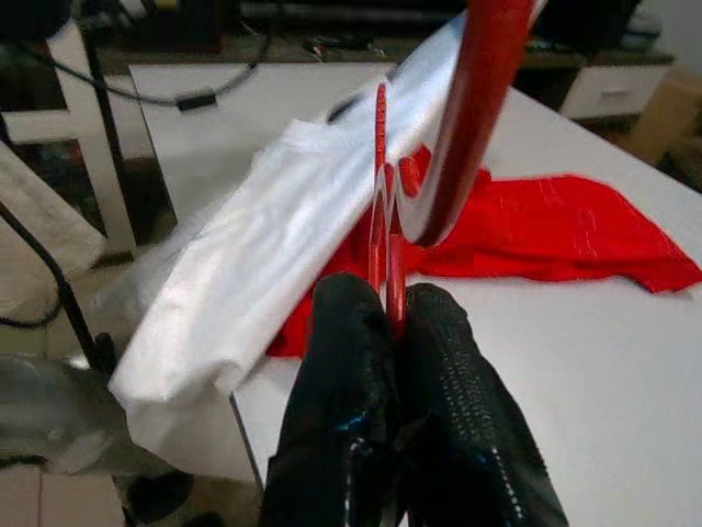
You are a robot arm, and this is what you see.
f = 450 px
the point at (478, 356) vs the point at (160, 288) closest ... the point at (478, 356)
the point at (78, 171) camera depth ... 0.975 m
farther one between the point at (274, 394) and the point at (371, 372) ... the point at (274, 394)
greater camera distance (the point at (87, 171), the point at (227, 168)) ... the point at (87, 171)
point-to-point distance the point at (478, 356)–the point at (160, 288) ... 0.286 m
